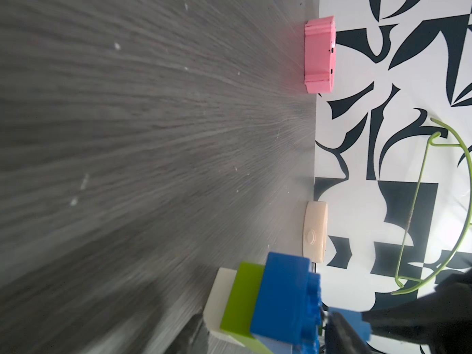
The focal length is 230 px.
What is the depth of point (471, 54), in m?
0.469
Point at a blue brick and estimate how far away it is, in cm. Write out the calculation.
Pixel: (287, 321)
Opposite edges: (256, 303), (319, 313)
Apparent span = sqrt((319 - 256)^2 + (313 - 303)^2) = 64 px
Real span ≈ 2.7 cm
Depth = focal length * real span / apparent span = 230 * 2.7 / 64 = 9.7 cm
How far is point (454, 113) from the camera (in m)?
0.504
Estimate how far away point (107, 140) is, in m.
0.067
